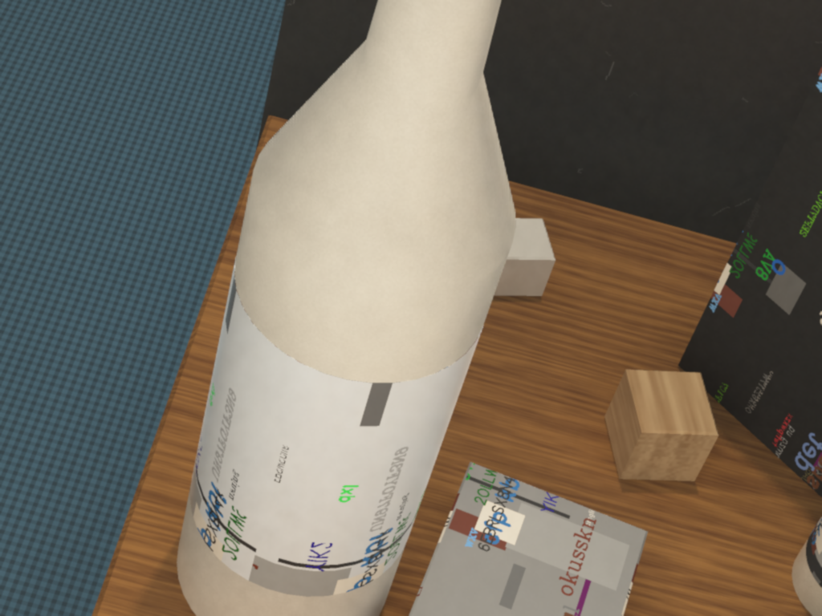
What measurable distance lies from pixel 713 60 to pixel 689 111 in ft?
0.106

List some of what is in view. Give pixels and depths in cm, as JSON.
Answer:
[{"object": "cube", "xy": [661, 425], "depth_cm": 69.6}]

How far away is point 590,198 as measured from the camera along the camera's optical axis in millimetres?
921

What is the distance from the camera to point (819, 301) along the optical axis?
2.259 ft

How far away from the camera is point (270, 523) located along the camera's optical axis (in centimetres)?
57.6

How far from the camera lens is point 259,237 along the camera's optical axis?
20.06 inches

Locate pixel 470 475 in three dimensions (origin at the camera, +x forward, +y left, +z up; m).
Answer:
(0.672, -0.022, -0.061)

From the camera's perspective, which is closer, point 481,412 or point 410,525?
point 410,525

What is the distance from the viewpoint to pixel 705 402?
709 mm

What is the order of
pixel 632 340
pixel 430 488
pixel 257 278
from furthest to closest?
pixel 632 340 → pixel 430 488 → pixel 257 278

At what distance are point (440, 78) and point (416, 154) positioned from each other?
2.2cm

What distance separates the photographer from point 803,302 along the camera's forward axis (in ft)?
2.280

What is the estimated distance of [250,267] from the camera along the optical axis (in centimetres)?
52.0

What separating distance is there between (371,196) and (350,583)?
6.60 inches

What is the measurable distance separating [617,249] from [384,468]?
0.902 feet

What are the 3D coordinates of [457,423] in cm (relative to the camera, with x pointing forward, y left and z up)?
(71.7, -1.8, -4.5)

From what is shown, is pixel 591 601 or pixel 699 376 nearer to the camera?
pixel 591 601

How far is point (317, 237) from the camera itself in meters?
0.494
